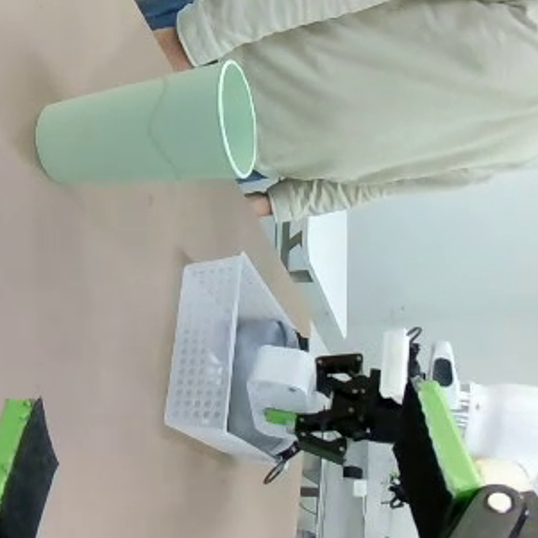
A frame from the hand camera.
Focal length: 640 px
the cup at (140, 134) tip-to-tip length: 0.17 metres
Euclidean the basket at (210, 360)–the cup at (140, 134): 0.32 metres
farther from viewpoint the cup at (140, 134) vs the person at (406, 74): the person
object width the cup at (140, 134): 0.07 metres
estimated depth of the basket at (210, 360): 0.69 metres
